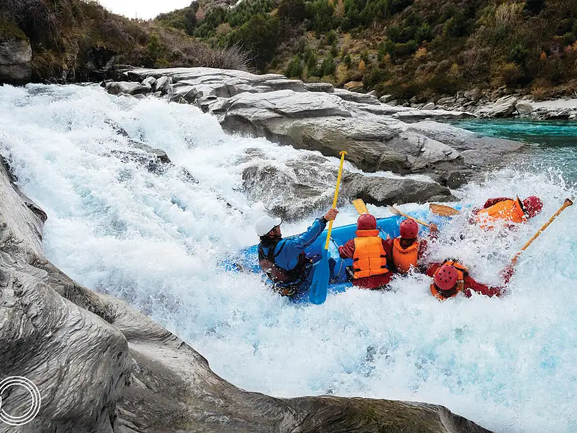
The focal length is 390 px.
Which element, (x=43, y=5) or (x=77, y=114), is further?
(x=43, y=5)

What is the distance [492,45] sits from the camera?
23.0 meters

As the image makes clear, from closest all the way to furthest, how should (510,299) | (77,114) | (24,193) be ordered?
1. (510,299)
2. (24,193)
3. (77,114)

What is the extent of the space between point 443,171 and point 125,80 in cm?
1123

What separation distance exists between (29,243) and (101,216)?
6.67 ft

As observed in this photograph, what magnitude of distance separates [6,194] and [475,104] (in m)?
21.2

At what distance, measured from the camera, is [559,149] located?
10356 millimetres

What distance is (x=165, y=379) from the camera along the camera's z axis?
91.8 inches

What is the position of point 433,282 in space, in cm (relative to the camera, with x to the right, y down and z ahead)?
(165, 75, 433)

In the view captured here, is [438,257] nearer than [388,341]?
No

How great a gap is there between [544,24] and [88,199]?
26.9m

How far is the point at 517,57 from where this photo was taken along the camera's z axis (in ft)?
69.2

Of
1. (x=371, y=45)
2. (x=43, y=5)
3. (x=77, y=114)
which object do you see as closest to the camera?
(x=77, y=114)

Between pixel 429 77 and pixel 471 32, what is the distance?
592 centimetres

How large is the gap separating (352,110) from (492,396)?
898 centimetres

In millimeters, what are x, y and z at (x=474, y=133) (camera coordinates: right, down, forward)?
(5568, -2488, 11361)

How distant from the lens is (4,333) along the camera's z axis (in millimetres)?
1489

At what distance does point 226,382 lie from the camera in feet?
8.79

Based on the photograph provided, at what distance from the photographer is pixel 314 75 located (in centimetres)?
2857

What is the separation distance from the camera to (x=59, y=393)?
5.07 ft

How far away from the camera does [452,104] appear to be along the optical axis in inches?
815

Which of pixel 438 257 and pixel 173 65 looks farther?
pixel 173 65

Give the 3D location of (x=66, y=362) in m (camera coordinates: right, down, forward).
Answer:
(-0.92, 0.61, 1.65)
